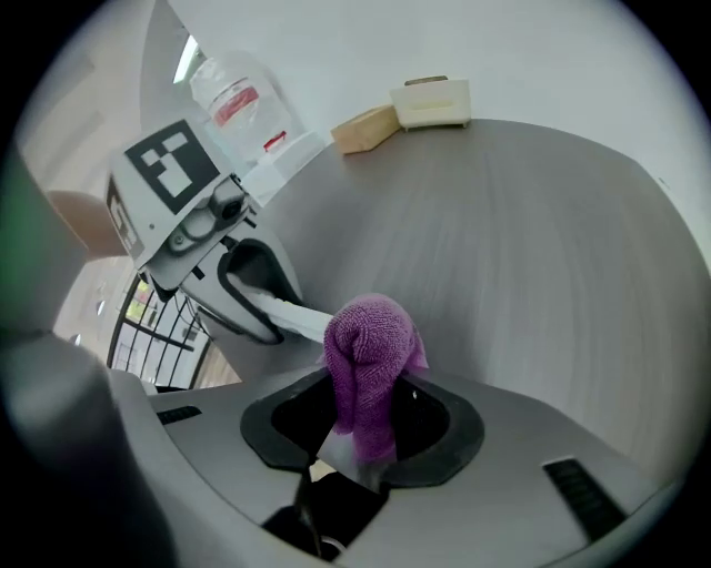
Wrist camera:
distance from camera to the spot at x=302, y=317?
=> 5.0in
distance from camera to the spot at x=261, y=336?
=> 4.9in
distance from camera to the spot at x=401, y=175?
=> 10.1in
